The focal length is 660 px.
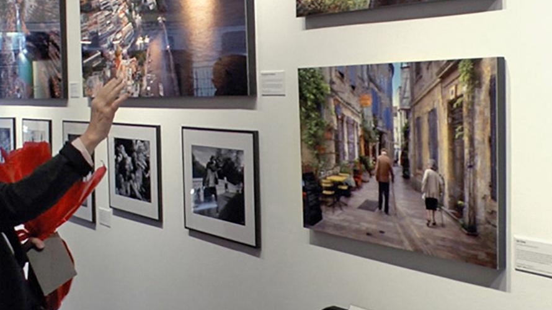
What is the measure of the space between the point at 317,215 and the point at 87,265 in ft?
6.93

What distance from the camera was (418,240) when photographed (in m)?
1.93

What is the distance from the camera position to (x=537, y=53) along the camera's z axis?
5.29 feet

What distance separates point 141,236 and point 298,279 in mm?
1215

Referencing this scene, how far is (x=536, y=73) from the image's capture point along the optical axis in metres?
1.62

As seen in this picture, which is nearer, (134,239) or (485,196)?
(485,196)

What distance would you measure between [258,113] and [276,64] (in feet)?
0.69

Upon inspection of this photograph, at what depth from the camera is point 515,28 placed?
1.66 meters

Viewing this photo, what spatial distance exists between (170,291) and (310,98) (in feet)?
4.57

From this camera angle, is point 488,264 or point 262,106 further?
point 262,106

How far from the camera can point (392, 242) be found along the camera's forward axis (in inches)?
79.2

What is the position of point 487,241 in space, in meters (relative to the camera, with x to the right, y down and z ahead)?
(0.55, 0.23, 1.74)

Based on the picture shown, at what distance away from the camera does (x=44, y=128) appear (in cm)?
415

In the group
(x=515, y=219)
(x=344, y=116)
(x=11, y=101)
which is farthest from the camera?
(x=11, y=101)

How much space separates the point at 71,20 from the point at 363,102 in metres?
2.37

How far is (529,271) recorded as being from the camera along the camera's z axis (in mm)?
1685

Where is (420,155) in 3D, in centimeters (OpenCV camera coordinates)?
(41, 0, 189)

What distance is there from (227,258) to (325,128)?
86 centimetres

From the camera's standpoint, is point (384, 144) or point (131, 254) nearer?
point (384, 144)

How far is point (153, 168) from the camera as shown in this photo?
125 inches

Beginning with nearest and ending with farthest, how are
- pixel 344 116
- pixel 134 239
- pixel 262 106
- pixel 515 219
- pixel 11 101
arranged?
pixel 515 219, pixel 344 116, pixel 262 106, pixel 134 239, pixel 11 101

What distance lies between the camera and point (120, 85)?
210 centimetres

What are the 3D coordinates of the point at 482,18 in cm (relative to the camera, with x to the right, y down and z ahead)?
(54, -36, 172)
